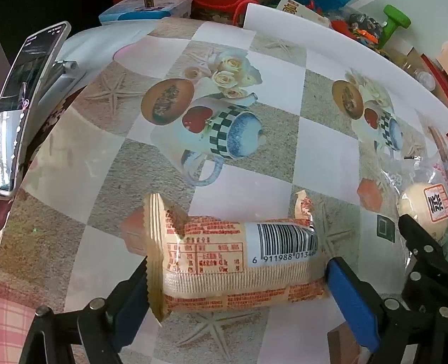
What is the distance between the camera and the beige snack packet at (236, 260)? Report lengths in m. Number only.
0.083
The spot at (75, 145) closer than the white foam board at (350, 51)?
Yes
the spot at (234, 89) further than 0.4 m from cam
No
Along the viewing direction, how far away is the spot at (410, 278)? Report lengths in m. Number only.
0.076
